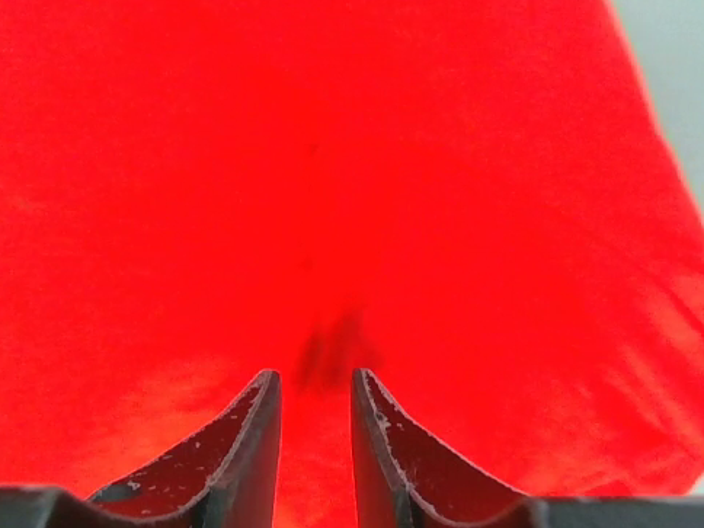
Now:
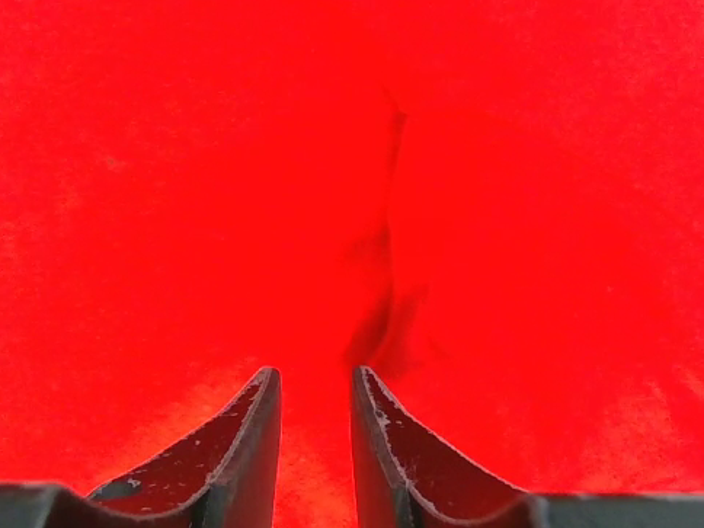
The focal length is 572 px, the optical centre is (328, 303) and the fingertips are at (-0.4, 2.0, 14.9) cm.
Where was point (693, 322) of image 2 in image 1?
[610, 325]
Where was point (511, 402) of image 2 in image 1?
[444, 409]
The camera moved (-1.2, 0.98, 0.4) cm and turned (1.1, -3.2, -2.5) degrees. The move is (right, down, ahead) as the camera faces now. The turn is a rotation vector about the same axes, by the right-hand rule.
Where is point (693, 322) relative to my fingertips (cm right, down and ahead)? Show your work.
Same point in image 1: (610, 325)
Lens distortion: small
Without the rotation = (610, 325) rotated by (-1.1, 3.2, 2.5) degrees = (650, 350)
Shift in x = 650 - 693 = -43 px
Pixels from centre = 650 - 328 = 322 px
Depth = (focal length * move right - pixels from centre * move ahead) / shift = (572 * (-1.2) - 322 * 0.4) / (-43) = (-686.4 - 128.8) / (-43) = -815.2 / (-43) = 19.0 cm
Right of the camera: about 12.3 cm
Down from the camera: about 0.6 cm
From the fingertips = (right, down, depth) - fingertips = (12.3, 0.6, 19.0) - (-0.4, 2.0, 14.9) = (12.7, -1.4, 4.1) cm
Is that point where the fingertips would close? no
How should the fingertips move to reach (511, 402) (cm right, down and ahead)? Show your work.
Same point in image 1: (444, 409)
Lens distortion: small
Without the rotation = (444, 409) rotated by (-1.1, 3.2, 2.5) degrees = (473, 428)
Shift in x = 473 - 511 = -38 px
Pixels from centre = 473 - 328 = 145 px
Depth = (focal length * move right - pixels from centre * move ahead) / shift = (572 * (-1.2) - 145 * 0.4) / (-38) = (-686.4 - 58) / (-38) = -744.4 / (-38) = 19.6 cm
Right of the camera = (x - centre x) * depth / focal length = (511 - 328) * 19.6 / 572 = 6.3 cm
Down from the camera = (y - centre y) * depth / focal length = (402 - 303) * 19.6 / 572 = 3.4 cm
From the fingertips = (right, down, depth) - fingertips = (6.3, 3.4, 19.6) - (-0.4, 2.0, 14.9) = (6.7, 1.4, 4.7) cm
Is that point where the fingertips would close? no
